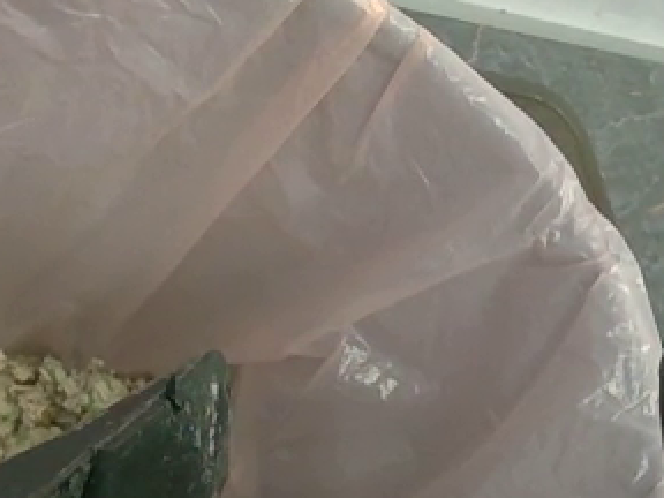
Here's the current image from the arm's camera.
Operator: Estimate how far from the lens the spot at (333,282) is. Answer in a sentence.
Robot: In camera coordinates, the spot at (333,282) has a depth of 12.2 inches.
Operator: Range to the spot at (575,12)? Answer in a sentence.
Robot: The spot at (575,12) has a depth from the camera of 31.3 inches.
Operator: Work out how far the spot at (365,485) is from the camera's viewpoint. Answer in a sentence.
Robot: The estimated depth of the spot at (365,485) from the camera is 12.0 inches.
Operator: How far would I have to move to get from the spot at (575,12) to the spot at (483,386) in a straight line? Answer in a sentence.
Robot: The distance separating the spot at (575,12) and the spot at (483,386) is roughly 23.8 inches.
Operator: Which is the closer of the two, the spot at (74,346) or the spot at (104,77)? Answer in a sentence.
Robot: From the camera's viewpoint, the closer of the spot at (74,346) and the spot at (104,77) is the spot at (104,77).
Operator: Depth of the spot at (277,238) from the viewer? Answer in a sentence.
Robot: From the lens, the spot at (277,238) is about 12.5 inches away.
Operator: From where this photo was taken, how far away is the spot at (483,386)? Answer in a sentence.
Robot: The spot at (483,386) has a depth from the camera of 10.8 inches.
